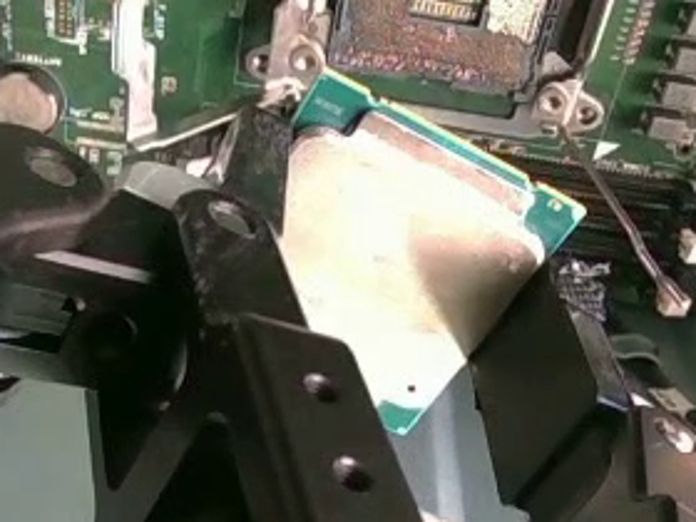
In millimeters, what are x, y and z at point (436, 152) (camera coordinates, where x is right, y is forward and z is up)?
(13, 142, 15)

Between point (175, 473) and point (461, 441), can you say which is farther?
point (461, 441)

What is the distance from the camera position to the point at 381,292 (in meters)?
0.15

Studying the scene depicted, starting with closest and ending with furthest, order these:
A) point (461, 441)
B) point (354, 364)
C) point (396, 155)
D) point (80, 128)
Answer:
1. point (354, 364)
2. point (396, 155)
3. point (461, 441)
4. point (80, 128)

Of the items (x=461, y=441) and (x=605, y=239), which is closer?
(x=461, y=441)

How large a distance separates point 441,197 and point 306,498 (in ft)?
0.25

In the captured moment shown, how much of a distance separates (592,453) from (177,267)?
0.06m

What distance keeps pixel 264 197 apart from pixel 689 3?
0.18 m

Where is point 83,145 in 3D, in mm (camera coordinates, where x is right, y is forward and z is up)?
(-79, 295, 35)

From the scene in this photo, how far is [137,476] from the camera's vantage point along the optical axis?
4.08 inches

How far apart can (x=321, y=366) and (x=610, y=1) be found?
20.2 centimetres

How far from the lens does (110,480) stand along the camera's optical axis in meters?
0.11

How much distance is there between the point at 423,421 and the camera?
26.3 centimetres

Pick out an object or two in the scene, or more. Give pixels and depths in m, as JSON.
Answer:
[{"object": "single cpu", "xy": [413, 229], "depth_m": 0.145}]

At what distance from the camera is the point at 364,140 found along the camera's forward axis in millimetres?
139

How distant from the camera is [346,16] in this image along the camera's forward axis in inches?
10.52

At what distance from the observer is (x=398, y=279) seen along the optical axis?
149 mm

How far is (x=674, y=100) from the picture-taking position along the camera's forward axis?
0.28 meters
